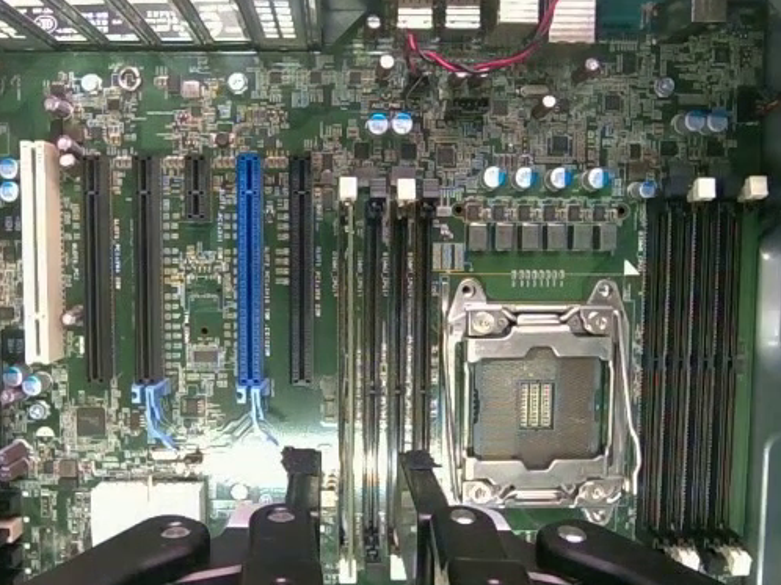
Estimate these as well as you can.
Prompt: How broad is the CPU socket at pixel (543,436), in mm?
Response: About 76 mm.

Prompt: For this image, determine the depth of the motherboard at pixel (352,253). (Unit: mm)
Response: About 236 mm.

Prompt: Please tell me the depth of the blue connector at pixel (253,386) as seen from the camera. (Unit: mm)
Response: About 244 mm.

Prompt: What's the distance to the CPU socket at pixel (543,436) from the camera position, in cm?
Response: About 25.4 cm.

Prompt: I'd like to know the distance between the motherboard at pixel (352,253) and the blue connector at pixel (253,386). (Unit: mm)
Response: About 66 mm.

